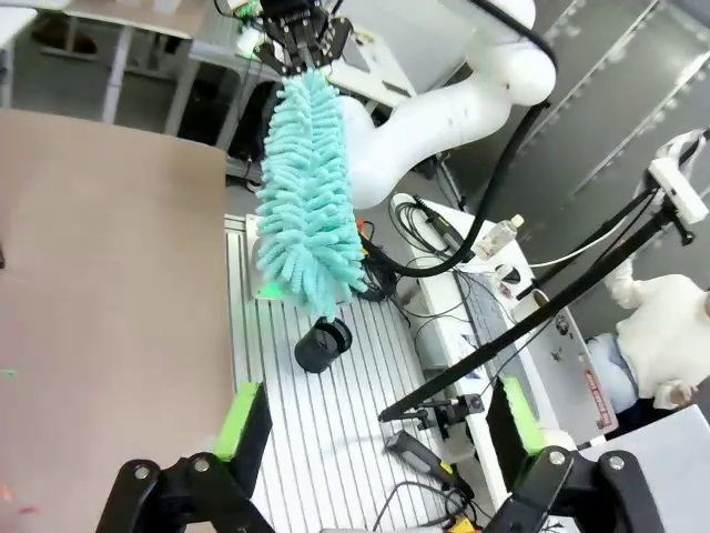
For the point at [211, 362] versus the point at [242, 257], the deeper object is the point at [242, 257].
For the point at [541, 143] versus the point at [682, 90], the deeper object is the point at [541, 143].
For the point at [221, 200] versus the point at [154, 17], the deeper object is the point at [154, 17].
